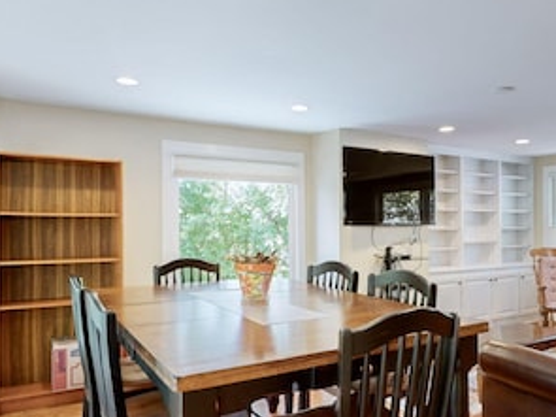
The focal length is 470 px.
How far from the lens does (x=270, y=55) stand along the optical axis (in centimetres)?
267

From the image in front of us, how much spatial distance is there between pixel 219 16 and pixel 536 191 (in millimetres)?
6101

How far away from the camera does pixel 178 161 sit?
430 cm

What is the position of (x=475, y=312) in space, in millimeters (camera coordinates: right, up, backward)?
(2550, -1336, -5852)

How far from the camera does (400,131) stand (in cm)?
486

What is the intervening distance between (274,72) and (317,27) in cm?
71

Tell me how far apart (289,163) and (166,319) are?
10.3 feet

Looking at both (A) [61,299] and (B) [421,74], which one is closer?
(B) [421,74]

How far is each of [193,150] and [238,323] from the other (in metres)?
2.73

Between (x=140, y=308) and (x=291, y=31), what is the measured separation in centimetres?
154

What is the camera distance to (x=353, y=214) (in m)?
4.74

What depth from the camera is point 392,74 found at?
3002 millimetres

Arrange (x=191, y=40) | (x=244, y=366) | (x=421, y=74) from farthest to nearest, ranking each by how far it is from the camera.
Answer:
(x=421, y=74) → (x=191, y=40) → (x=244, y=366)

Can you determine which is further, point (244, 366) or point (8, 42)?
point (8, 42)

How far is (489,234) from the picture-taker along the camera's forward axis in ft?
20.8

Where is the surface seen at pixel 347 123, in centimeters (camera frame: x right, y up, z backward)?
(68, 80, -446)

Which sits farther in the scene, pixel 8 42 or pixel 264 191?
pixel 264 191

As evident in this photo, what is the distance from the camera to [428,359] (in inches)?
55.6

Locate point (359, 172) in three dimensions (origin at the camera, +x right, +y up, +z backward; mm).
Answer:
(844, 360, -4770)

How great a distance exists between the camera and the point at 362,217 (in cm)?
479

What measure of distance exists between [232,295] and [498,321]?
4673mm

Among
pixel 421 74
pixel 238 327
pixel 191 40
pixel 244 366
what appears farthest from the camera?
pixel 421 74

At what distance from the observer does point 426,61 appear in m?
2.76
